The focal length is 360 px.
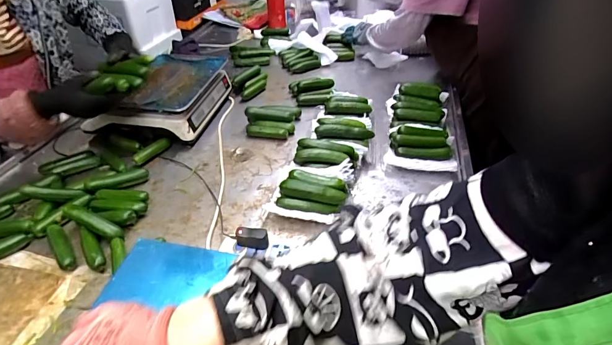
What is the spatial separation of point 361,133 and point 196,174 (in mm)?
405

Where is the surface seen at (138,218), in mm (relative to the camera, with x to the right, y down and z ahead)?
(-342, 94, 732)

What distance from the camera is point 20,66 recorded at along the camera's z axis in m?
0.79

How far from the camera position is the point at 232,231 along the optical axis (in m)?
0.71

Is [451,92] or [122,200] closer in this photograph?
[122,200]

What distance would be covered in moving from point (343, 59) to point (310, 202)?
76.7 centimetres

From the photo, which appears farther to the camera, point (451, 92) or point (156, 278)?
point (451, 92)

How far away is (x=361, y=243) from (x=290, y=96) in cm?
88.6

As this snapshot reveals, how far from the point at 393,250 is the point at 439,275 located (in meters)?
0.04

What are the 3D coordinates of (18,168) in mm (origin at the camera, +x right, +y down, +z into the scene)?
(-697, -11, 865)

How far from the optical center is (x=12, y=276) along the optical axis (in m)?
0.63

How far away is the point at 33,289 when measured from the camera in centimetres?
60.8

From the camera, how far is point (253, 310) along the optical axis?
0.27 m

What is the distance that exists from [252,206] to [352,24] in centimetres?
89.3

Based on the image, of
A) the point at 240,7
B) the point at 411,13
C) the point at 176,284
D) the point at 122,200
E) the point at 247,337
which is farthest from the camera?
the point at 240,7

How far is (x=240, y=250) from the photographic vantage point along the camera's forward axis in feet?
2.07

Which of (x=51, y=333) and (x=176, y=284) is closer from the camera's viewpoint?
(x=176, y=284)

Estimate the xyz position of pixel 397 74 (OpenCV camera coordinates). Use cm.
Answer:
(32.6, -34.7, 127.5)

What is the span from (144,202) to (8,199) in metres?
0.28

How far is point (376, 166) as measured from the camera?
865 mm

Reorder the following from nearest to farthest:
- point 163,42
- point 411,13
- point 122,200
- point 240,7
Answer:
1. point 122,200
2. point 411,13
3. point 163,42
4. point 240,7

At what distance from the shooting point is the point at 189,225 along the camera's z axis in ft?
2.37

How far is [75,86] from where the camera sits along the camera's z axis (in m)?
0.73
